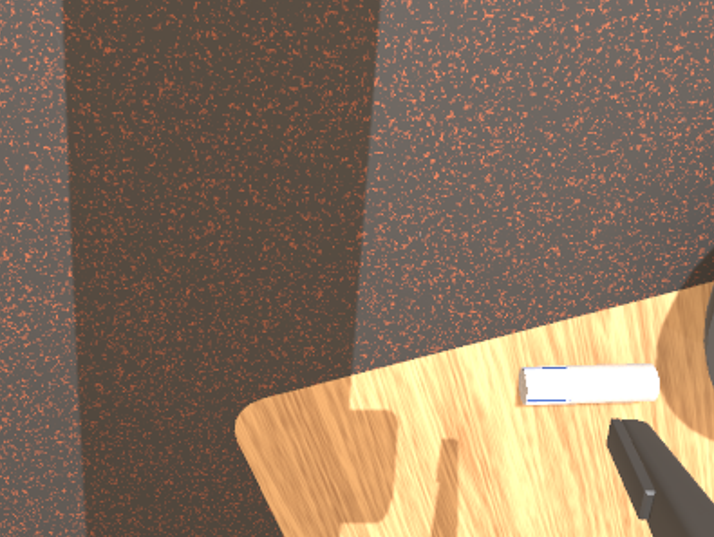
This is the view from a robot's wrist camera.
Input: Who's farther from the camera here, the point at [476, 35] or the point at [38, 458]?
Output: The point at [38, 458] is further.
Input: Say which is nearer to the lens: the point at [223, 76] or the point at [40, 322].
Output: Going with the point at [223, 76].
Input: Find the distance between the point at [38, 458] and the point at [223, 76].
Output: Close to 17.6cm.
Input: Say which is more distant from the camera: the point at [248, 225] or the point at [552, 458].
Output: The point at [552, 458], by depth.
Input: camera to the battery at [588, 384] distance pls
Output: 28.1cm.
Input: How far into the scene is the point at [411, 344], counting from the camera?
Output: It's roughly 28.6cm from the lens.
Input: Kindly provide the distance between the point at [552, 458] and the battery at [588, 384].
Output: About 5.0cm apart.
